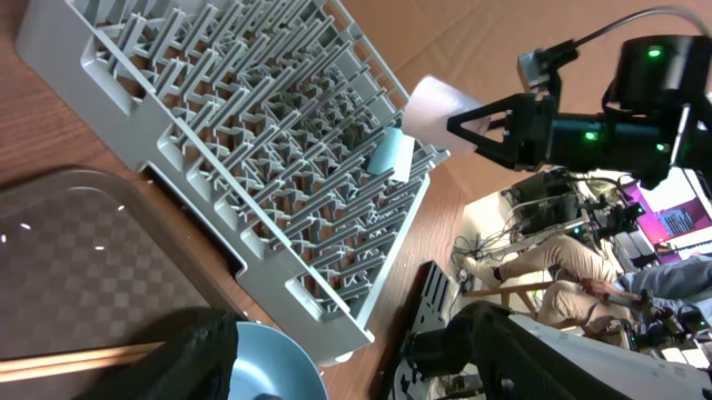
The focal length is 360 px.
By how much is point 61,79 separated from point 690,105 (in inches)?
22.96

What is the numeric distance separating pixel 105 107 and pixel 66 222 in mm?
114

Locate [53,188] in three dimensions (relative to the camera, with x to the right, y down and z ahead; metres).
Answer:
(-0.271, -0.011, 0.318)

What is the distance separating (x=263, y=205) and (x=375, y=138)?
0.815ft

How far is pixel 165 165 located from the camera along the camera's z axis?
13.96 inches

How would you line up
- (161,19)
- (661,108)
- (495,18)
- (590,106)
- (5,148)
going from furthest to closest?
(590,106) > (495,18) > (161,19) > (661,108) > (5,148)

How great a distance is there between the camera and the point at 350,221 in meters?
0.572

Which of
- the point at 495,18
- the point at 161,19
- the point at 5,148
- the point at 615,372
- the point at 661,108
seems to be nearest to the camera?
the point at 5,148

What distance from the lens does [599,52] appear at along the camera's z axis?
763 millimetres

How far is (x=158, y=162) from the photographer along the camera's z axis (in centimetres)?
35.7

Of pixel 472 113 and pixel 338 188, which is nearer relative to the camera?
pixel 472 113

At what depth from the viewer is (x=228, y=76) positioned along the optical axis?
51.8cm

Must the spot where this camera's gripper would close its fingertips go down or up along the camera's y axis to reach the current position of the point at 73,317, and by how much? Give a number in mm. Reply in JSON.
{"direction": "down", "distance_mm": 61}

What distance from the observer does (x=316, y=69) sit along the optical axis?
65.3 centimetres

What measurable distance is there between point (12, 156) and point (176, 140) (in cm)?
13.2

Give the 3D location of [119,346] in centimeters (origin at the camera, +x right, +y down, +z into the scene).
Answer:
(-20.4, 12.4, 30.4)

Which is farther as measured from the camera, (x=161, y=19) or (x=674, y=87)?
(x=161, y=19)

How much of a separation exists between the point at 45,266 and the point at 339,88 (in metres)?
0.527

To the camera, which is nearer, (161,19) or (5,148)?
(5,148)

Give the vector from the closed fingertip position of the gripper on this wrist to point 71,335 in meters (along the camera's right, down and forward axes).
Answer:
(-0.228, 0.074, 0.190)

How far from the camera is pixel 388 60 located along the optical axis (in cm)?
88.6

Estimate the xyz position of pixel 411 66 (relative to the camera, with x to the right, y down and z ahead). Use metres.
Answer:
(0.127, -0.326, 0.873)

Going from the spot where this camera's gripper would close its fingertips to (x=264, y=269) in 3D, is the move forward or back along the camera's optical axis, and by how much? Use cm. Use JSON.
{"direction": "forward", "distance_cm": 28.9}

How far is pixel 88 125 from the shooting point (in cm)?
36.3

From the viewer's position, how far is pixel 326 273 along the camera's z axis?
1.593 ft

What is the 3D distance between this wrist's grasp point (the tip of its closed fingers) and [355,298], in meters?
0.429

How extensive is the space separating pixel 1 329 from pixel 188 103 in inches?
11.48
